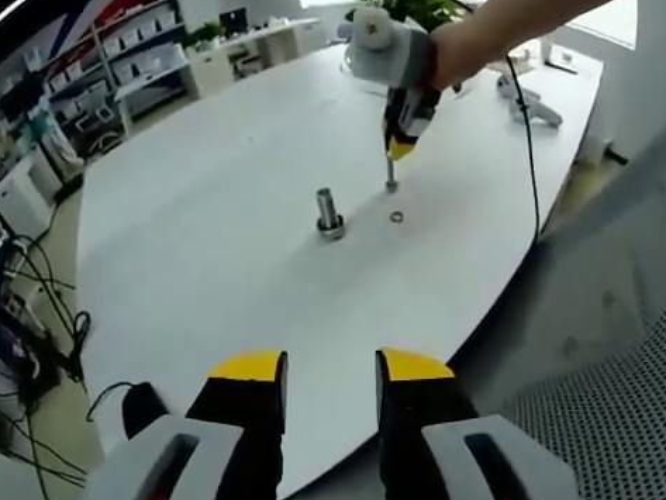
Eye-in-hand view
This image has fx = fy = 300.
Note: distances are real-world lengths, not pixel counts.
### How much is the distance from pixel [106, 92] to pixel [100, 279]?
210.1 inches

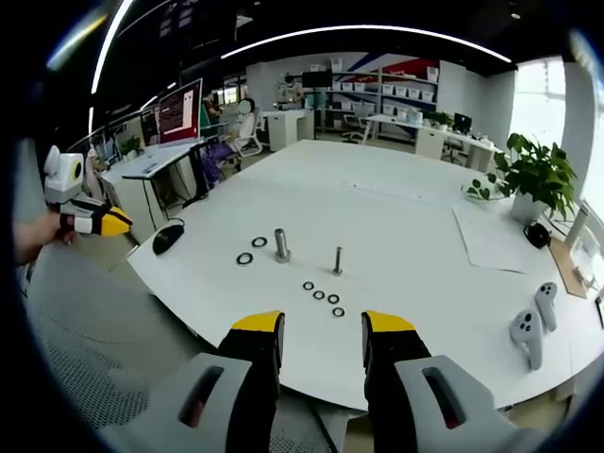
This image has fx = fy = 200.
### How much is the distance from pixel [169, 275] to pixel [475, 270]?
26.4 inches

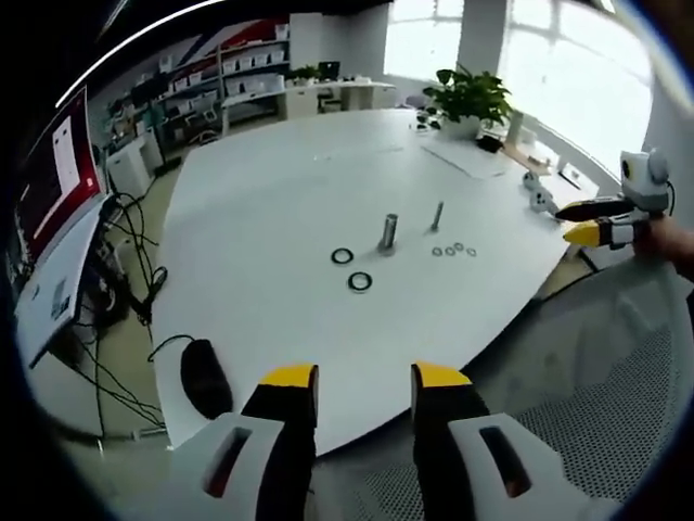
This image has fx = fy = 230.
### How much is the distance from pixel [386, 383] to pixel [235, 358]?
7.5 inches

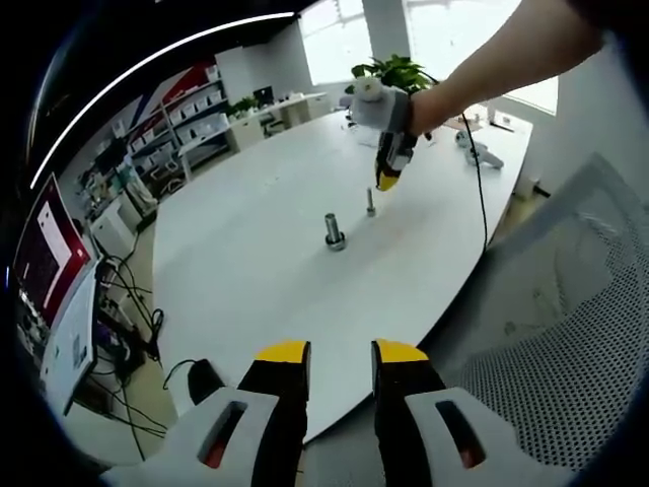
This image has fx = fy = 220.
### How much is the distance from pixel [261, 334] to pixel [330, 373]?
4.8 inches

